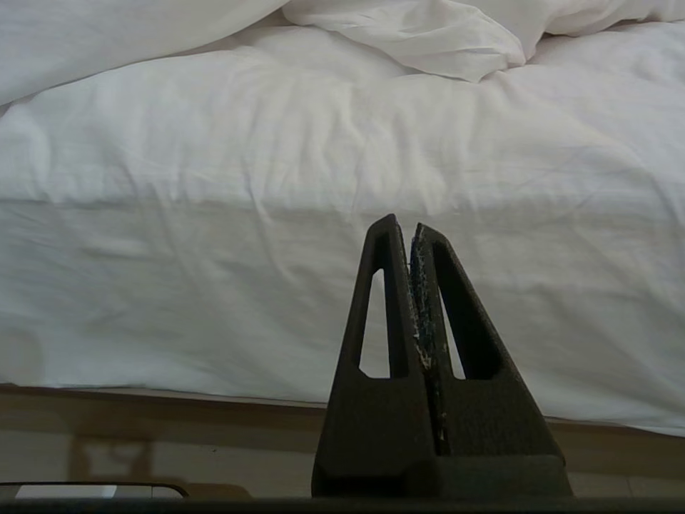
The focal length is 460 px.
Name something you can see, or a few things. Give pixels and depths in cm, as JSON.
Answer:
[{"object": "duvet", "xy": [61, 43], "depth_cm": 37.7}, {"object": "bed", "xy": [203, 285], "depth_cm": 38.1}]

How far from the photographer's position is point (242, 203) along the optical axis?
0.34m

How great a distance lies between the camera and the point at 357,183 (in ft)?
1.06

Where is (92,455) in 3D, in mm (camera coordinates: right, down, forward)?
(-385, 307, 739)

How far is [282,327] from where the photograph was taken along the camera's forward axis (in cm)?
39.1

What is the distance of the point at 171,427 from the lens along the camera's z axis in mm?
753

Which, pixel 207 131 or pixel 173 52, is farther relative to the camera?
pixel 173 52

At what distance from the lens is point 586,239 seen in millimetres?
302

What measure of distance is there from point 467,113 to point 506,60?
0.253 feet

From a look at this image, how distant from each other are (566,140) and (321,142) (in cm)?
17.3

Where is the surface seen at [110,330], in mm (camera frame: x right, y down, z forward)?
(-212, 67, 438)

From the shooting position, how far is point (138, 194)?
0.35 meters

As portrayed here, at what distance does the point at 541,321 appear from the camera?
338 millimetres

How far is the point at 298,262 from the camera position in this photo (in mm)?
348

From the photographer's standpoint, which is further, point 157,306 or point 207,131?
point 157,306

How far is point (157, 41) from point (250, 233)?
0.658 feet

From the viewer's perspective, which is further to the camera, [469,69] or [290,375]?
[290,375]

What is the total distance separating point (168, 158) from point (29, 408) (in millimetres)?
670
